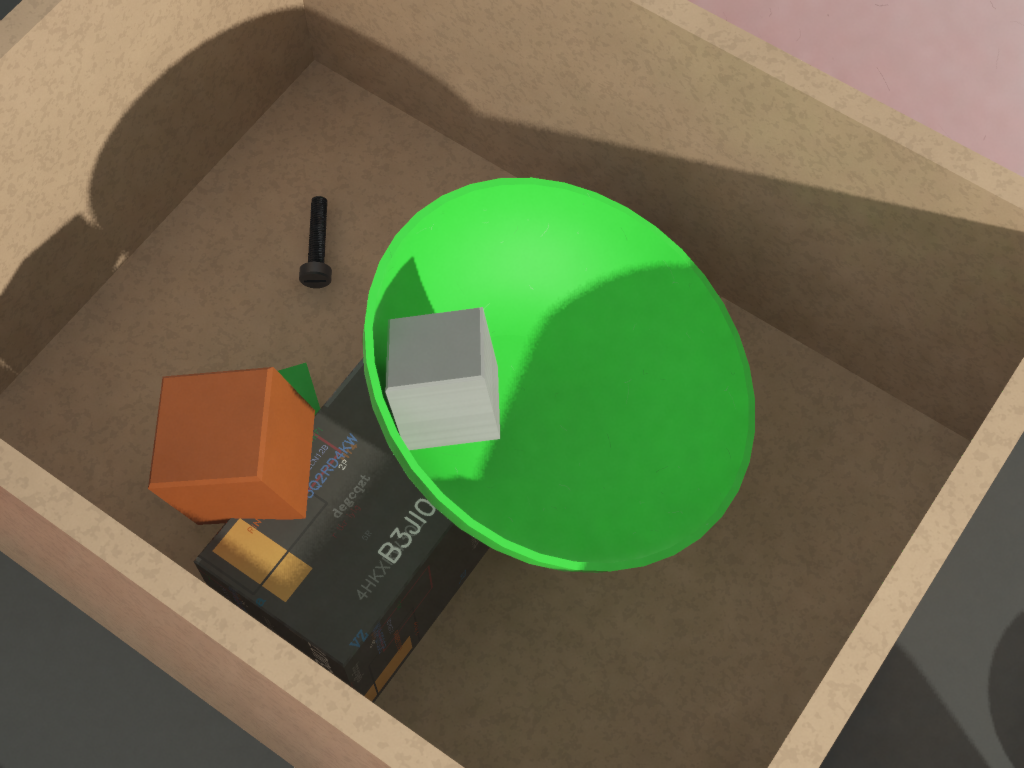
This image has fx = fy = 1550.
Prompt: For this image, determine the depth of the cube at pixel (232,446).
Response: 22.4 inches.

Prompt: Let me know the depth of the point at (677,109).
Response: 25.0 inches.

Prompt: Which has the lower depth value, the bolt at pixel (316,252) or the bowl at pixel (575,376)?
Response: The bowl.

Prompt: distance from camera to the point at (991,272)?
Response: 23.4 inches.

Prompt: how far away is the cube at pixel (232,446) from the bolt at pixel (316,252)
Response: 7.2 inches.

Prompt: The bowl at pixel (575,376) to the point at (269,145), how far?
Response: 9.3 inches.

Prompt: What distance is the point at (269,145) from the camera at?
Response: 30.4 inches.

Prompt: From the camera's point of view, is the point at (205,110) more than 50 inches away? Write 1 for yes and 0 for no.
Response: 0

